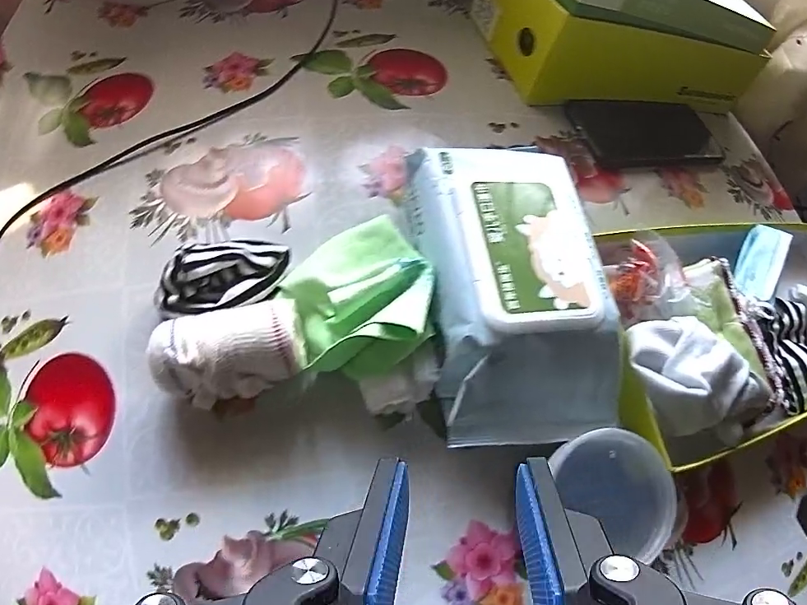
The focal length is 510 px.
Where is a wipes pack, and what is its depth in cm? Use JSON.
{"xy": [522, 303], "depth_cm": 23.3}
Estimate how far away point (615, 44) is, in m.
0.341
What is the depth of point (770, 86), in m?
0.438
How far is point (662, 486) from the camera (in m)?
0.224
